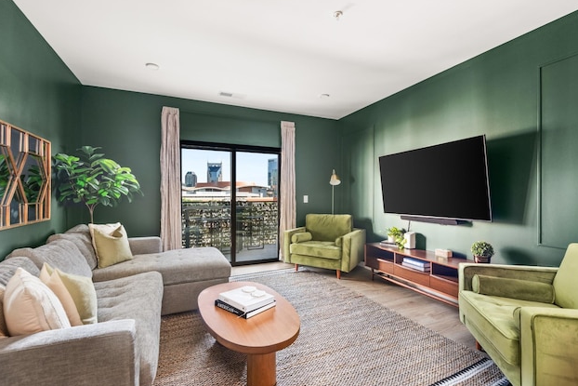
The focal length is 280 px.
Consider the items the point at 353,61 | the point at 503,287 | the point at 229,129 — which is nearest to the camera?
the point at 503,287

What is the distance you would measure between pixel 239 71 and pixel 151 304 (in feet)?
8.52

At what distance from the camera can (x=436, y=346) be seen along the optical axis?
2.12 meters

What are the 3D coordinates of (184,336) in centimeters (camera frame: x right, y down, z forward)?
(-86, 118, 229)

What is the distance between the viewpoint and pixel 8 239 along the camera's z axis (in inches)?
80.0

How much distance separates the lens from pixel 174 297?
267cm

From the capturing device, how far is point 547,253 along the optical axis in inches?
90.7

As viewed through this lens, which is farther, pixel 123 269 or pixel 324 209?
pixel 324 209

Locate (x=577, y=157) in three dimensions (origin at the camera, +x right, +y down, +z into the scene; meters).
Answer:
(2.25, -0.28, 2.14)

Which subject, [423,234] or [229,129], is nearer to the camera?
[423,234]

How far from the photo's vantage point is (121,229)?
3.08 meters

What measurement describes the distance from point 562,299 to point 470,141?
144 cm

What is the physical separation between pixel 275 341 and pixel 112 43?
2989 millimetres

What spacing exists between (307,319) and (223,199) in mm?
2539

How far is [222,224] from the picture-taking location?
454 centimetres

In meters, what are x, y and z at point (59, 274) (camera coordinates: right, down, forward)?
(-1.26, 0.45, 1.53)

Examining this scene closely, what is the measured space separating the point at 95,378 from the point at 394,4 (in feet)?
9.36

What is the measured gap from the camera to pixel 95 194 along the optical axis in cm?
352

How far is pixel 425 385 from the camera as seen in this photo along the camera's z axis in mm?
1688

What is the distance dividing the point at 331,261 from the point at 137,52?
336cm

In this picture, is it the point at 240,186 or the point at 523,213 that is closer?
the point at 523,213

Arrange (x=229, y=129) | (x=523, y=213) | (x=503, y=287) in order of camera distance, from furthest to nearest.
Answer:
(x=229, y=129)
(x=523, y=213)
(x=503, y=287)

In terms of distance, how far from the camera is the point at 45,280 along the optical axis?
146 centimetres
